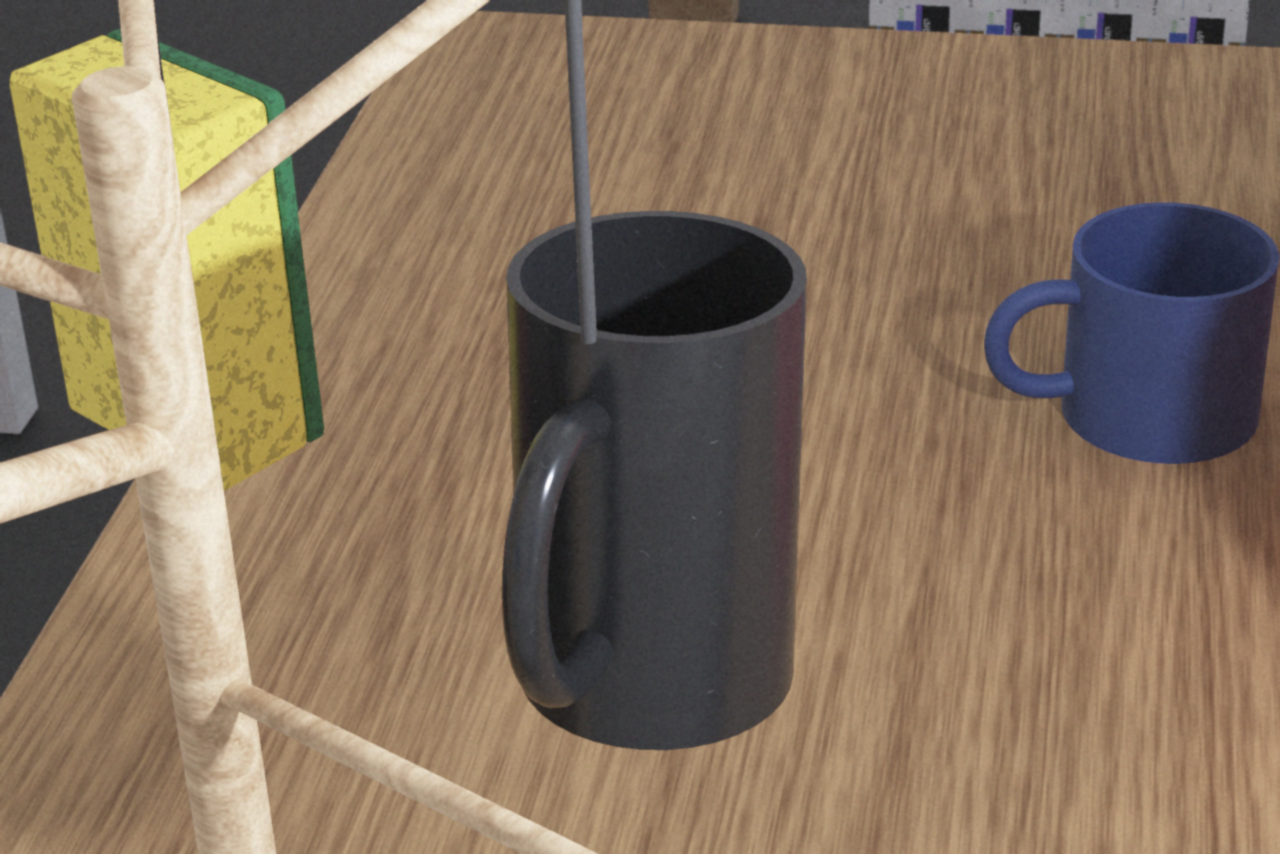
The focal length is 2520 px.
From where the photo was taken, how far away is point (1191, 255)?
1.045 meters

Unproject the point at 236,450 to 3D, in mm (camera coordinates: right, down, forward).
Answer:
(-115, 7, 719)

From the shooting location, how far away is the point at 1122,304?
38.66 inches

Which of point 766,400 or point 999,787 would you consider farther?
point 999,787

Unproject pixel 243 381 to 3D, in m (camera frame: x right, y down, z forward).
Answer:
(-0.112, -0.013, 0.711)

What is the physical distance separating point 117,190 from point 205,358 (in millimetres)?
236

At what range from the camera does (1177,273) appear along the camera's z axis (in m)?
1.051

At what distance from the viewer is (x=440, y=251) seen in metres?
1.178

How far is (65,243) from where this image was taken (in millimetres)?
720

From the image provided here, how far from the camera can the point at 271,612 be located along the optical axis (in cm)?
94.7

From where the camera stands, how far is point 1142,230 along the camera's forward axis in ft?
3.417

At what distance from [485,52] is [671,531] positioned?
32.91 inches

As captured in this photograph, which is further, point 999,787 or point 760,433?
point 999,787

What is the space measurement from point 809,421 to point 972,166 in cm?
24.4

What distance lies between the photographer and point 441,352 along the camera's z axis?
1.101m

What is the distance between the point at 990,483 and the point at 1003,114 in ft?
1.094

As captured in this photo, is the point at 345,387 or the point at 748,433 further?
the point at 345,387
